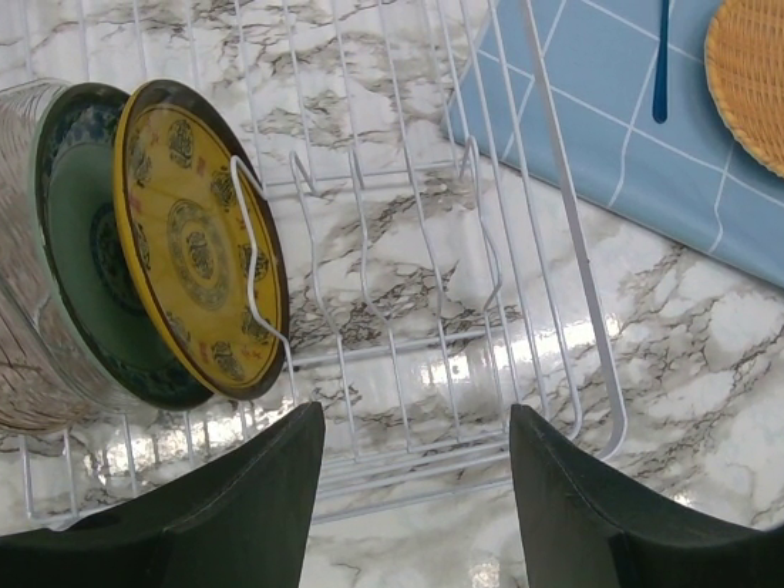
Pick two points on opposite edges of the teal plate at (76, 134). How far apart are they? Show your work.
Actual size ≈ 12.7 cm
Edge pixels: (63, 93), (150, 403)
Apparent size = √((150 − 63)² + (403 − 93)²) = 322 px
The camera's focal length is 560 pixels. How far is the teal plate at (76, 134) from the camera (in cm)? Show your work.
Depth = focal length × actual size / apparent size = 560 × 12.7 / 322 = 22.1 cm
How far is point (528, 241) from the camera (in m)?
0.387
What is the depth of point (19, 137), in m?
0.198
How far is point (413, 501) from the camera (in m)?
0.344
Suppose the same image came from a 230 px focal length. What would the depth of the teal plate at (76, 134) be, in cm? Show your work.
Depth = focal length × actual size / apparent size = 230 × 12.7 / 322 = 9.1 cm
